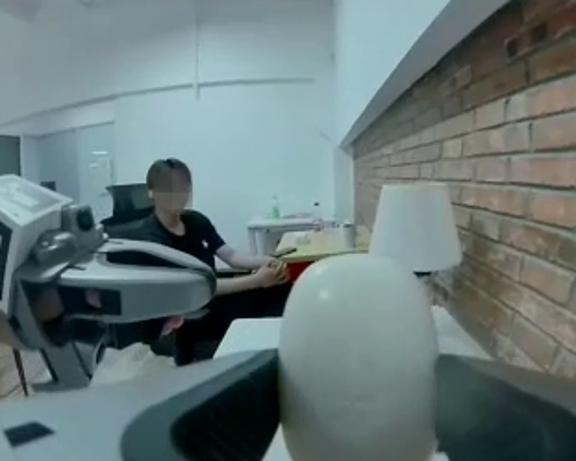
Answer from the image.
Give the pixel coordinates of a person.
<173, 223>
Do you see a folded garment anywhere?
No
